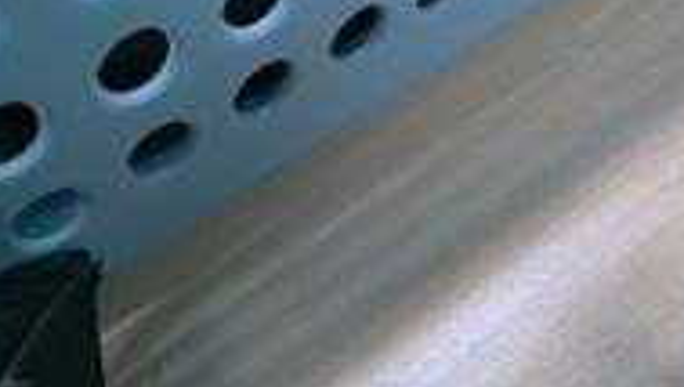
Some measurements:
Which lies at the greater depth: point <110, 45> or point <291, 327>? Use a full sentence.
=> Between point <110, 45> and point <291, 327>, the one lying at greater depth is point <291, 327>.
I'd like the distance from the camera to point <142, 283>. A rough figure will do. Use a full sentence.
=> The distance from the camera to point <142, 283> comes out to 109 mm.
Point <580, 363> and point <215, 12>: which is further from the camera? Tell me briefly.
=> For point <580, 363> versus point <215, 12>, the deeper object is point <580, 363>.
